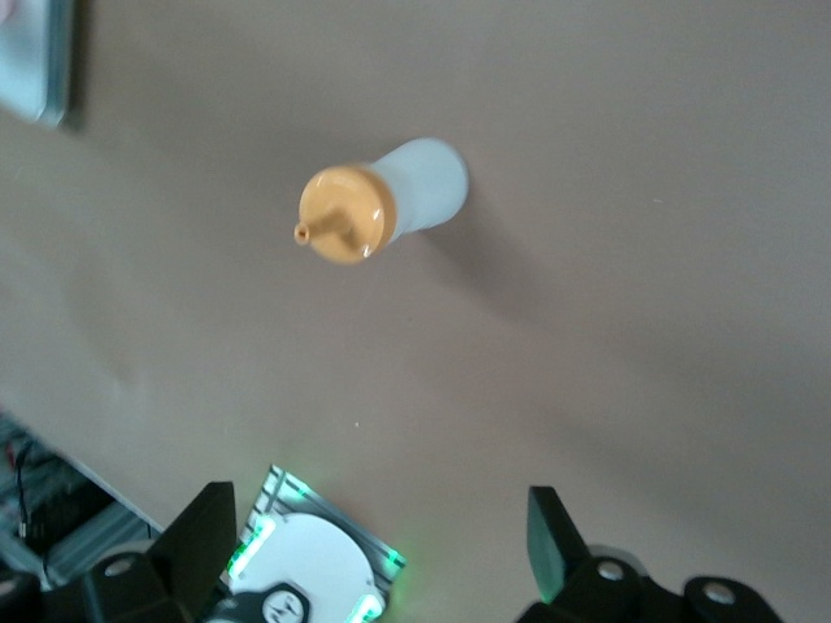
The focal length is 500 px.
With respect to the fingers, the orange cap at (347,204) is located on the left.
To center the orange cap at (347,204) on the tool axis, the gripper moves 0.027 m to the left and 0.106 m up.
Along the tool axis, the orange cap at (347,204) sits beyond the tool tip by 0.124 m.
